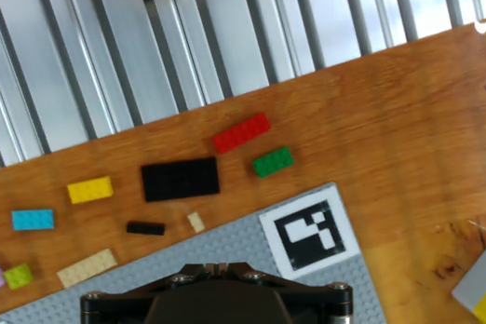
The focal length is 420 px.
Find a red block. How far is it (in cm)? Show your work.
Pixel: (254, 127)
Opposite edges: (215, 146), (268, 120)
Span in pixels = √((268 − 215)² + (146 − 120)²) = 59 px
Physical span ≈ 4.8 cm
Distance from the camera = focal length × physical span ÷ span in pixels = 420 × 4.8 ÷ 59 = 34.2 cm
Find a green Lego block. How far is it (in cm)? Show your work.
Pixel: (276, 160)
Opposite edges: (256, 170), (290, 154)
Span in pixels = √((290 − 256)² + (170 − 154)²) = 38 px
Physical span ≈ 3.1 cm
Distance from the camera = focal length × physical span ÷ span in pixels = 420 × 3.1 ÷ 38 = 34.3 cm
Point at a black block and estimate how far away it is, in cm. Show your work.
Pixel: (182, 179)
Opposite edges: (144, 184), (217, 175)
Span in pixels = √((217 − 144)² + (184 − 175)²) = 74 px
Physical span ≈ 6.2 cm
Distance from the camera = focal length × physical span ÷ span in pixels = 420 × 6.2 ÷ 74 = 35.2 cm
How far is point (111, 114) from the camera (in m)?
0.357
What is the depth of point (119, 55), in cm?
35.3
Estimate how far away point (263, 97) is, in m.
0.355
